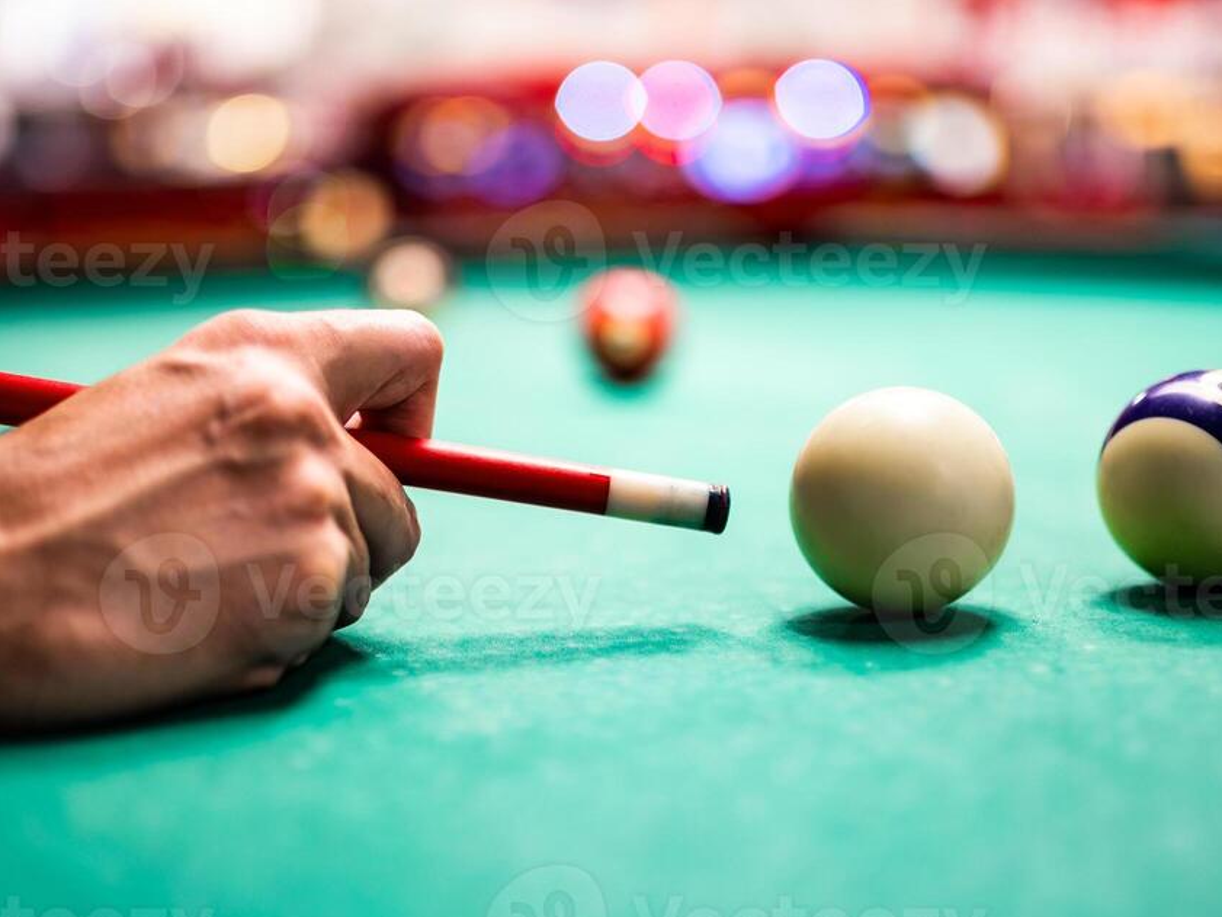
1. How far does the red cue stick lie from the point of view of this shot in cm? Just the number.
63.2
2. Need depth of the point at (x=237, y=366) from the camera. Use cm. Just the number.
57.3
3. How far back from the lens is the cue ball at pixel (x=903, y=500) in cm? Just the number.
63.7
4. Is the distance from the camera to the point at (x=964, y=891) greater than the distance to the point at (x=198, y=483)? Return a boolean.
False
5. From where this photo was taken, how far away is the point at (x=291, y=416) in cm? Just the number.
57.1
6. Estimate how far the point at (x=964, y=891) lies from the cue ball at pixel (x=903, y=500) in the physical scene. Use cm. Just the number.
18.5
